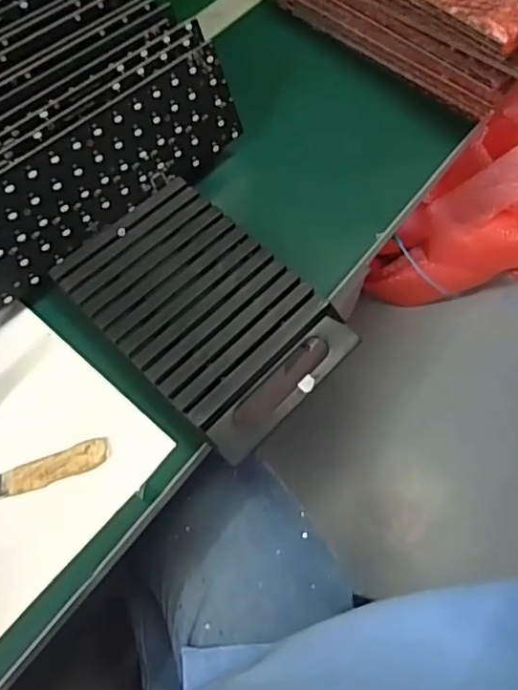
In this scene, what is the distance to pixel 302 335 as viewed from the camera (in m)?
0.47

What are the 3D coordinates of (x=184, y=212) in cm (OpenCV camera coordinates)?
(-6.3, -11.6, 51.5)

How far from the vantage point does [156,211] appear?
518 mm

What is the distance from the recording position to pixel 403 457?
1196 mm

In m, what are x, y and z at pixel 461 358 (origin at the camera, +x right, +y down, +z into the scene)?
(0.425, 0.025, 1.237)

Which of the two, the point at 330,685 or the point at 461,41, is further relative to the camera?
the point at 461,41

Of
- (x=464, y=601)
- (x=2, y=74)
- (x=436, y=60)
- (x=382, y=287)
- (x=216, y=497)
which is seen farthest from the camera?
(x=382, y=287)

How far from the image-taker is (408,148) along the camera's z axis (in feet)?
1.88

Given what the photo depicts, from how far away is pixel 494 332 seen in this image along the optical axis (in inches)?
48.28

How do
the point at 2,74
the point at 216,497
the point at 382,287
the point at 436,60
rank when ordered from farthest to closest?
1. the point at 382,287
2. the point at 216,497
3. the point at 436,60
4. the point at 2,74

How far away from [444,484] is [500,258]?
475 mm

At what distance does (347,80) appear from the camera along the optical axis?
57.8 cm

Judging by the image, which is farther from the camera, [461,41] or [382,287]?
[382,287]

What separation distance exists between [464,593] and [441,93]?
0.49 meters

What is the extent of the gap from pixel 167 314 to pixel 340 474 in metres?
0.75

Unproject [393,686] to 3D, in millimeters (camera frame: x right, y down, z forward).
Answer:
(57, 139, 265)

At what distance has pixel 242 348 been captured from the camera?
460 millimetres

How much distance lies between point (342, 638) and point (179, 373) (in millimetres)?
213

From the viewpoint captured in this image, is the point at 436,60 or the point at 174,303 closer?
the point at 174,303

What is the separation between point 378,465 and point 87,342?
81.6 cm

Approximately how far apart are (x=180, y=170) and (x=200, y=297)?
0.13 metres

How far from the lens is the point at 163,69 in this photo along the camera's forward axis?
0.47 meters

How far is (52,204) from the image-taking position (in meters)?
0.47
